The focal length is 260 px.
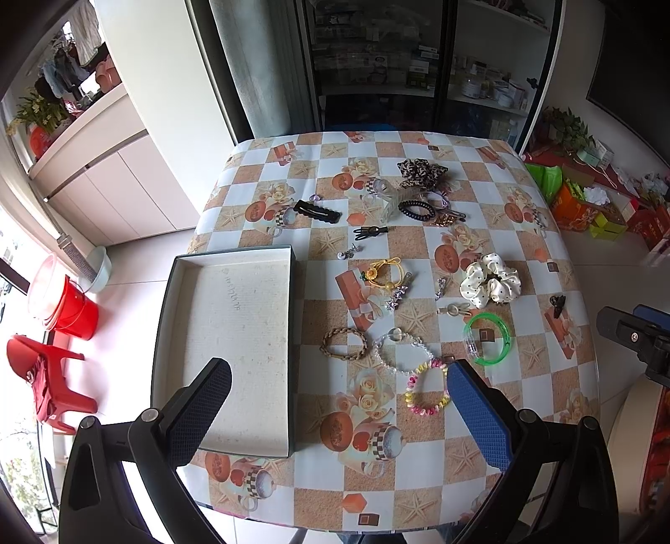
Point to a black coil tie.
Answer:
(417, 209)

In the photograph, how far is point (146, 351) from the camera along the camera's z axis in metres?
0.93

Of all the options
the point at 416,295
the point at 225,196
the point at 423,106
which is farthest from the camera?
the point at 423,106

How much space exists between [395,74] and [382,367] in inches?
38.85

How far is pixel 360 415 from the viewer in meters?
0.29

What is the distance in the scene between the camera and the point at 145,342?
0.94 m

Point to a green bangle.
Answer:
(488,340)

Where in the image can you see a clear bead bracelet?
(400, 350)

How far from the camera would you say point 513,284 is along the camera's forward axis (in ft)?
1.04

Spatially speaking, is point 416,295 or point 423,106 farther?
point 423,106

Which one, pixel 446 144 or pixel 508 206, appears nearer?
pixel 508 206

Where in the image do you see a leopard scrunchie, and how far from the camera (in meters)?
(421,172), 0.427 meters

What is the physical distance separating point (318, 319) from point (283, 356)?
70 mm

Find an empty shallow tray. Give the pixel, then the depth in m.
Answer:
[235, 318], 0.354 m

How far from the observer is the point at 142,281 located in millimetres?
1085

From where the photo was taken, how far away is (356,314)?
0.35 m

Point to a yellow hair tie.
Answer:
[385,274]

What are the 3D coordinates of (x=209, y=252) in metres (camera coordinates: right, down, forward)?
(-0.205, -0.053, 0.374)

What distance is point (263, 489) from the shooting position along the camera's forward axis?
0.25 metres

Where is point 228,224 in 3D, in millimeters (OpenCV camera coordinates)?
(-206, -115, 444)

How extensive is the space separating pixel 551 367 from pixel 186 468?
57.1 centimetres

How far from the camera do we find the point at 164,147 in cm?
56.2

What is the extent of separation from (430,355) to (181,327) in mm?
372
